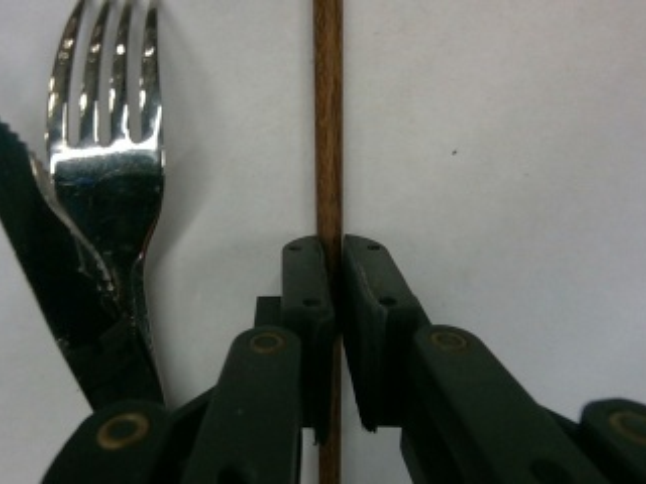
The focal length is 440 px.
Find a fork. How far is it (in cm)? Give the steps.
Position in the image: (99, 182)
Opposite edges: (49, 203), (160, 203)
Apparent size = 160 - 49 = 111 px
True size ≈ 2.4 cm
Distance from the camera = focal length × true size / apparent size = 440 × 2.4 / 111 = 9.5 cm
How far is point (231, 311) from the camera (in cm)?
11.2
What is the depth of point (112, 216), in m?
0.10
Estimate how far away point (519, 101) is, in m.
0.11
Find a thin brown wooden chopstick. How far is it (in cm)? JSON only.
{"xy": [326, 39], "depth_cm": 10.8}
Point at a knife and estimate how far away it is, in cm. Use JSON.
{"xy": [103, 347], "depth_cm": 9.7}
